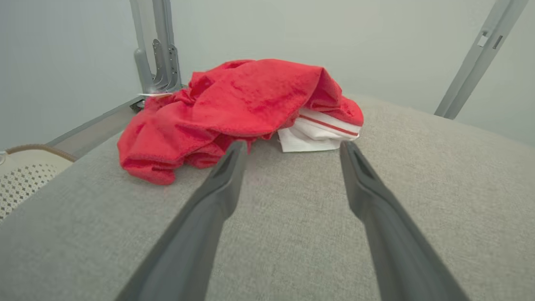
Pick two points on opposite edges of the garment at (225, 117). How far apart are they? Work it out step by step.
Actual size ≈ 22.5 cm
Endpoints: (118, 140), (341, 93)
Size in pixels = √((341 − 118)² + (140 − 93)²) = 228 px
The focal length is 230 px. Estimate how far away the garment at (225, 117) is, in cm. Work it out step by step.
Depth = focal length × actual size / size in pixels = 230 × 22.5 / 228 = 22.7 cm
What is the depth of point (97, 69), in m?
0.583
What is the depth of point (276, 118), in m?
0.223
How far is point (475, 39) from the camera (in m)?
0.569
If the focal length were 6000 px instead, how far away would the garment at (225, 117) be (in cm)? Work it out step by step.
Depth = focal length × actual size / size in pixels = 6000 × 22.5 / 228 = 592.1 cm
